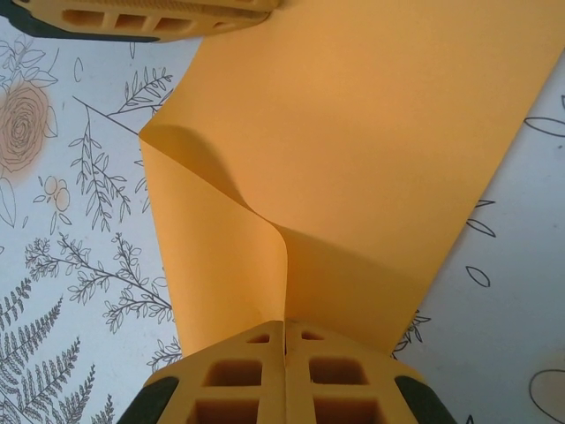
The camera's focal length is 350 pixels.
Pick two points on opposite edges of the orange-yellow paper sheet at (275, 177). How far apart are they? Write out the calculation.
Real size ≈ 10.3 cm
Edges: (147, 177), (490, 177)
Size in pixels = 490 - 147 = 343 px
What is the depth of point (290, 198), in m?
0.098
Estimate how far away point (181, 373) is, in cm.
6.5
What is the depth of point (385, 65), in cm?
8.9
